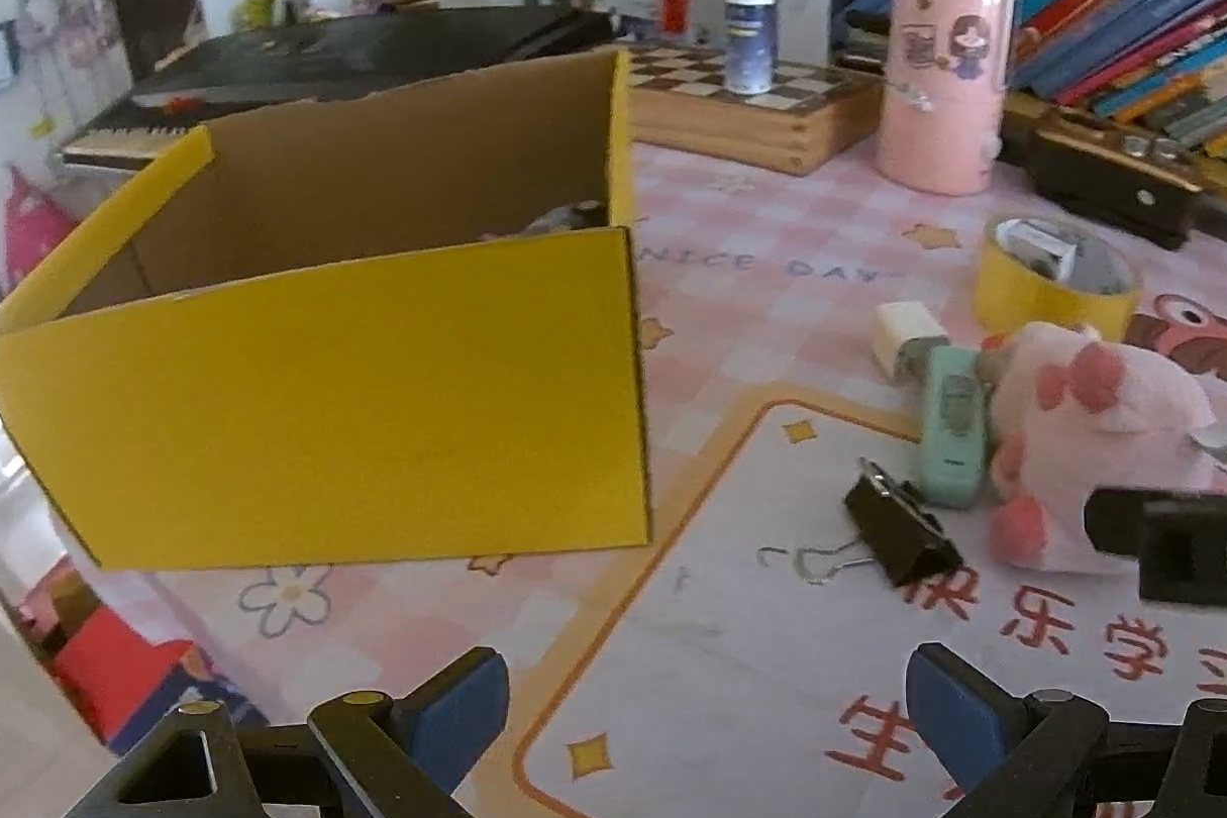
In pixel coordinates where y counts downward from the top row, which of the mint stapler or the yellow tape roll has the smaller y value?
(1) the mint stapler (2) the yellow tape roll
2
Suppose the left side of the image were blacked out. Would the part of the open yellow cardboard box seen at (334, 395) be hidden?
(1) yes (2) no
1
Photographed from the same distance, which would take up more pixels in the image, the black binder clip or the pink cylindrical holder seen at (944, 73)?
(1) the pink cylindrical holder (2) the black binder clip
1
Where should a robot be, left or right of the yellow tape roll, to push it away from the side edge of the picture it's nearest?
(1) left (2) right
2
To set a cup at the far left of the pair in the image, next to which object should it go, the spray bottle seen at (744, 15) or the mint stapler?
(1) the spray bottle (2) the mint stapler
1
